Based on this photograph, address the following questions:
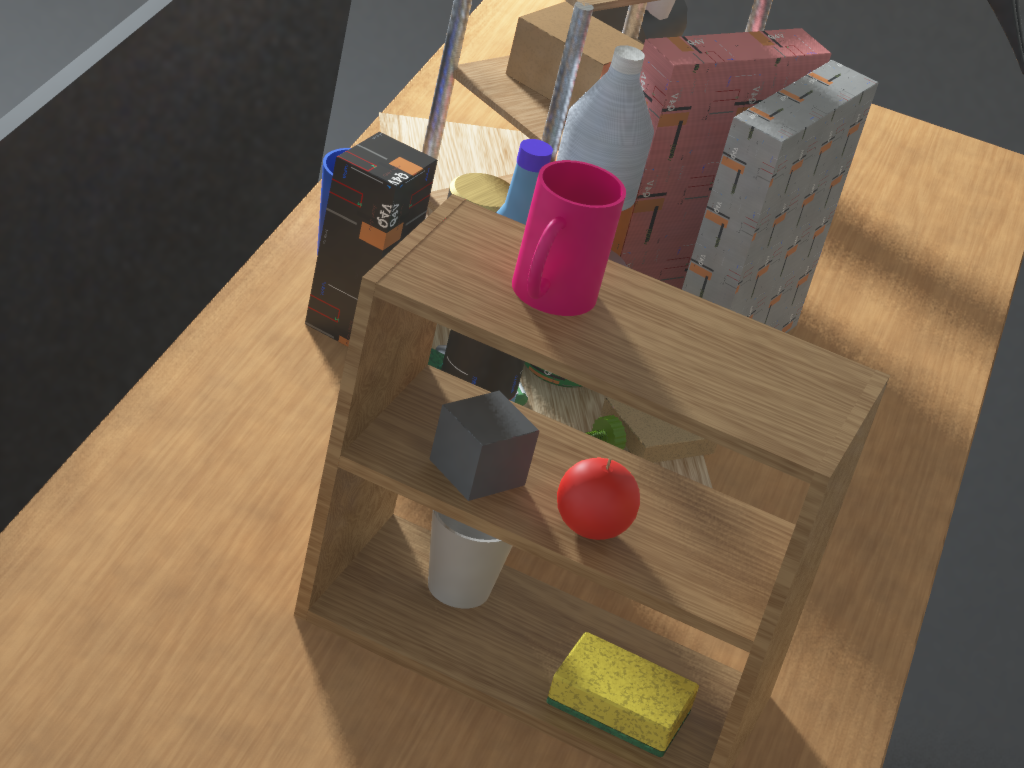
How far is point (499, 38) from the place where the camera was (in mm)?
2868

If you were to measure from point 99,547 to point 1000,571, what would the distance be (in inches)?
76.33

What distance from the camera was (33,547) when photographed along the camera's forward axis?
1898mm

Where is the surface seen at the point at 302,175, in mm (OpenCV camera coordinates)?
(-297, -296, 3191)

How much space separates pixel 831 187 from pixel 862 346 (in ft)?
0.69

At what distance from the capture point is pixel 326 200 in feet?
7.57

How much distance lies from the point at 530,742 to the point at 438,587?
17.0 centimetres

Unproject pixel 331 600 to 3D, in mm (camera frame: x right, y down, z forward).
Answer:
(-153, 183, 1905)

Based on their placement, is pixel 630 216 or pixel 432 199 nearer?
pixel 630 216

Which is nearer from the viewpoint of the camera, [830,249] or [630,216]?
[630,216]

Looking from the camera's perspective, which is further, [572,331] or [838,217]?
[838,217]

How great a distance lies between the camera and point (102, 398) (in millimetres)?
2694

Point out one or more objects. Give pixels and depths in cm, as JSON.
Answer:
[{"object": "box", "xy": [365, 224], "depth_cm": 215.9}, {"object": "sponge", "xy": [622, 694], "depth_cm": 183.6}]

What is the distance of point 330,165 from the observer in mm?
2325

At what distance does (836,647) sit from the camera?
2.01 meters

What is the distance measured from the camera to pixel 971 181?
2818 millimetres

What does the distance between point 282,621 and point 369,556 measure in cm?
11.2

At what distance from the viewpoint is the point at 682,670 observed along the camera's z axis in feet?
6.32
